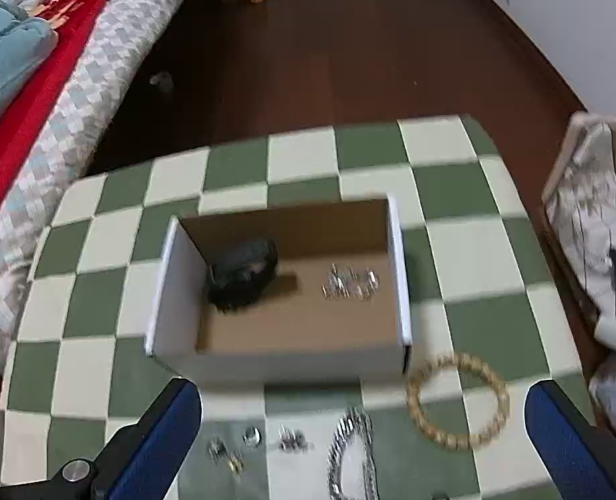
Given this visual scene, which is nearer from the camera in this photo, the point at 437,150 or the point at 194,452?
the point at 194,452

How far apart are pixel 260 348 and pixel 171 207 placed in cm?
20.7

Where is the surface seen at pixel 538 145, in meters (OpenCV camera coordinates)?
(0.652, -0.312, 1.025)

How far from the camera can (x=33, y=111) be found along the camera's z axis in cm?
60.8

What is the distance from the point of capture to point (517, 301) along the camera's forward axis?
1.040 feet

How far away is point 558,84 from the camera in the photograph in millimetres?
1089

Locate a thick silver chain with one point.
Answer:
[355, 462]

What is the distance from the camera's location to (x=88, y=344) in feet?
1.203

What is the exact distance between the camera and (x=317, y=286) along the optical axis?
0.358 metres

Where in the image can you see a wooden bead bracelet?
(459,400)

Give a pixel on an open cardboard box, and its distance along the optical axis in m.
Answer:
[292, 369], 0.282 m

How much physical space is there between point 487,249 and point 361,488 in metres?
0.234

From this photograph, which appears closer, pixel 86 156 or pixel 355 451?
pixel 355 451

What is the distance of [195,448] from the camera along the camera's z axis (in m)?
0.295

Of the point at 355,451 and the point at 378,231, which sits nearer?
the point at 355,451

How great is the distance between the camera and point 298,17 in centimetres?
166.7

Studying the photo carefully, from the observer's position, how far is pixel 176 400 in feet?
0.313

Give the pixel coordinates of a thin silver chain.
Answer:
[350, 280]

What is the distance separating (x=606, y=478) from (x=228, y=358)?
0.789 feet

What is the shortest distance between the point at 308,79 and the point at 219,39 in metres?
0.641

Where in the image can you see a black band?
(242, 272)

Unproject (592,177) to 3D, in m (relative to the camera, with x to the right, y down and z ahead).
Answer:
(0.537, -0.146, 0.643)
